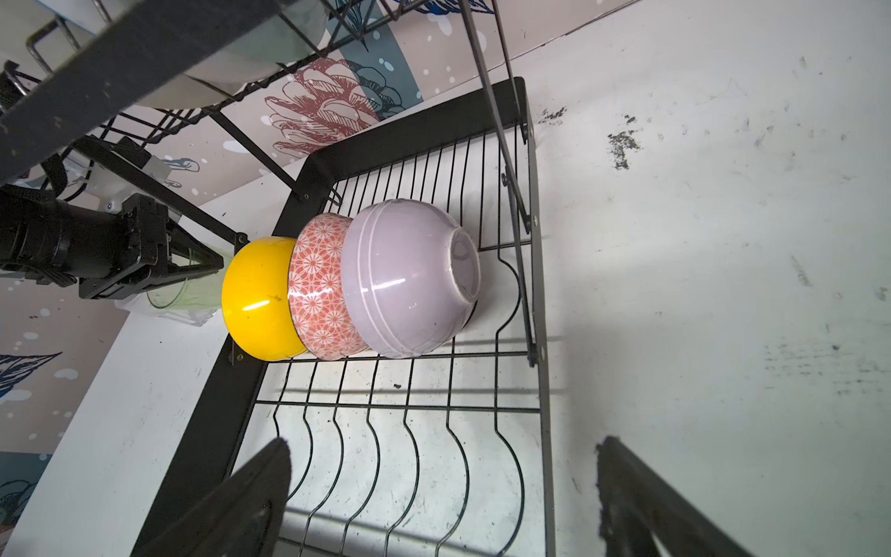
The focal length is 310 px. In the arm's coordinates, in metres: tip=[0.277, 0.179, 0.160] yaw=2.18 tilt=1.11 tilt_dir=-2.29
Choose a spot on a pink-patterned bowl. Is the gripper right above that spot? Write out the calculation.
Pink-patterned bowl: at (323, 323)
Where the gripper would land: (539, 474)
Gap right in the image ~ -0.117 m
Gap up in the image ~ 0.085 m
Image right, in the arm's axes = (cos(yaw), sin(yaw)) = (cos(2.18), sin(2.18)) = (-0.572, 0.820)
Image up, in the arm's axes = (-sin(yaw), cos(yaw)) = (-0.820, -0.572)
Move = gap right * image right + gap up * image up = -0.117 * (-0.572, 0.820) + 0.085 * (-0.820, -0.572) = (-0.003, -0.145) m
Target = tip + move = (0.277, 0.179) + (-0.003, -0.145) = (0.274, 0.034) m
Length of the move = sqrt((-0.003)**2 + (-0.145)**2) = 0.145 m
Lined up (within 0.02 m)? 0.145 >= 0.02, so no
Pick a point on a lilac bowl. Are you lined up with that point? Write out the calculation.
Lilac bowl: at (409, 263)
Where the gripper would land: (539, 474)
Gap right in the image ~ -0.039 m
Gap up in the image ~ 0.102 m
Image right, in the arm's axes = (cos(yaw), sin(yaw)) = (cos(2.18), sin(2.18)) = (-0.572, 0.820)
Image up, in the arm's axes = (-sin(yaw), cos(yaw)) = (-0.820, -0.572)
Move = gap right * image right + gap up * image up = -0.039 * (-0.572, 0.820) + 0.102 * (-0.820, -0.572) = (-0.061, -0.090) m
Target = tip + move = (0.277, 0.179) + (-0.061, -0.090) = (0.216, 0.089) m
Length of the move = sqrt((-0.061)**2 + (-0.090)**2) = 0.109 m
Lined up (within 0.02 m)? 0.109 >= 0.02, so no
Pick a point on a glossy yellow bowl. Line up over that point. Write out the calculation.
Glossy yellow bowl: at (255, 283)
Where the gripper would land: (539, 474)
Gap right in the image ~ -0.181 m
Gap up in the image ~ 0.124 m
Image right, in the arm's axes = (cos(yaw), sin(yaw)) = (cos(2.18), sin(2.18)) = (-0.572, 0.820)
Image up, in the arm's axes = (-sin(yaw), cos(yaw)) = (-0.820, -0.572)
Move = gap right * image right + gap up * image up = -0.181 * (-0.572, 0.820) + 0.124 * (-0.820, -0.572) = (0.002, -0.219) m
Target = tip + move = (0.277, 0.179) + (0.002, -0.219) = (0.279, -0.040) m
Length of the move = sqrt(0.002**2 + (-0.219)**2) = 0.219 m
Lined up before moving (within 0.02 m)? 0.219 >= 0.02, so no
